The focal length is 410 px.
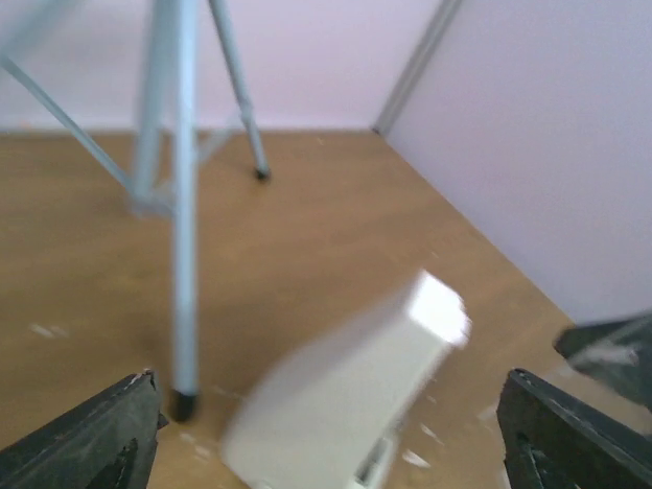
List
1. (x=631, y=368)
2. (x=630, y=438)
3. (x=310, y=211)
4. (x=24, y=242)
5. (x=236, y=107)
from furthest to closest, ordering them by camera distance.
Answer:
(x=236, y=107), (x=310, y=211), (x=24, y=242), (x=631, y=368), (x=630, y=438)

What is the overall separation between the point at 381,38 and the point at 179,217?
23.30 inches

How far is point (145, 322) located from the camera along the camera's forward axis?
0.346 m

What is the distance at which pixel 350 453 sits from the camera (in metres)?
0.235

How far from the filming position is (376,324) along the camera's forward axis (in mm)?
212

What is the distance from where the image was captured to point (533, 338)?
55.8 centimetres

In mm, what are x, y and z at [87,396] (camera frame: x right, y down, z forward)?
(-171, 109, 288)

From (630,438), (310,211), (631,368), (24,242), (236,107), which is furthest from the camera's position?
(236,107)

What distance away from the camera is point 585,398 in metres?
0.510

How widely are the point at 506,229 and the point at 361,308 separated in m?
0.401

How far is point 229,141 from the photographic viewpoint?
0.597 m

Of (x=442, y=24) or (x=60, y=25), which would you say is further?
(x=442, y=24)

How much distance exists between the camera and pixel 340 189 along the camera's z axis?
62.6cm

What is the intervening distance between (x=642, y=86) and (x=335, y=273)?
19.68 inches

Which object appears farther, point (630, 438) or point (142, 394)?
point (142, 394)

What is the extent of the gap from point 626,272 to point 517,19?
433mm

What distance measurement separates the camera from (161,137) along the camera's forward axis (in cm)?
53.8

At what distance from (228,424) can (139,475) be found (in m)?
0.250

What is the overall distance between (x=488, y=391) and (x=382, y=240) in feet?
0.763

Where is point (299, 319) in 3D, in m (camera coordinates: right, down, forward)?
(-0.027, 0.076, 0.416)

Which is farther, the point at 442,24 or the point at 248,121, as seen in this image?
the point at 442,24

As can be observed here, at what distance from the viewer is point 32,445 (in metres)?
0.061

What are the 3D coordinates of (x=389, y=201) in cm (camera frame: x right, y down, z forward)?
(10.2, -7.0, 66.4)
